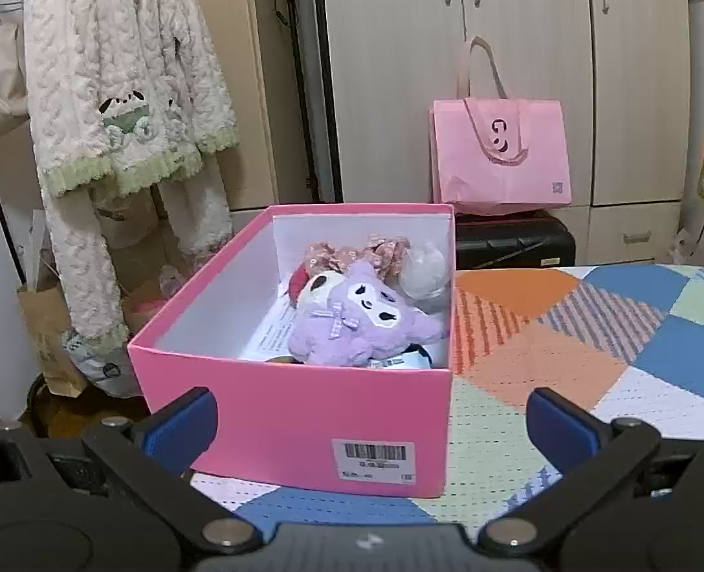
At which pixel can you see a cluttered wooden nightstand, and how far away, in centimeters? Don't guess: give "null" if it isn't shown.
null
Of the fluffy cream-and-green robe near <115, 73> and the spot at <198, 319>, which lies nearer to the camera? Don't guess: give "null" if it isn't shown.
spot at <198, 319>
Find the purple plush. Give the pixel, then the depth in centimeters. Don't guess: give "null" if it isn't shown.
<361, 316>, 36cm
